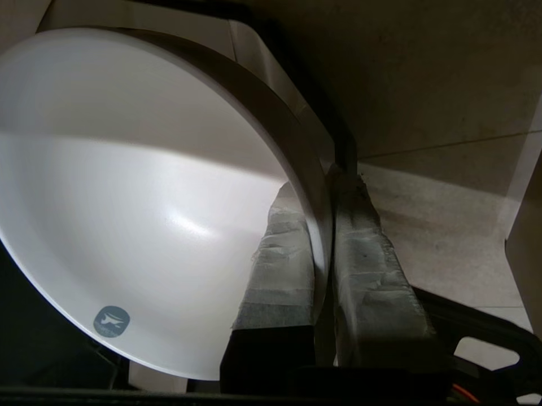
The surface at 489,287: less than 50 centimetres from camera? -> No
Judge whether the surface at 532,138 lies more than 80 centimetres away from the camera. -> No
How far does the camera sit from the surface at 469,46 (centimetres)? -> About 51.4 centimetres
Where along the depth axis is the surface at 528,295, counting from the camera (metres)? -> About 0.469 metres
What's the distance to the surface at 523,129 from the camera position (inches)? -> About 20.9 inches
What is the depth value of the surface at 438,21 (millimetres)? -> About 516 millimetres
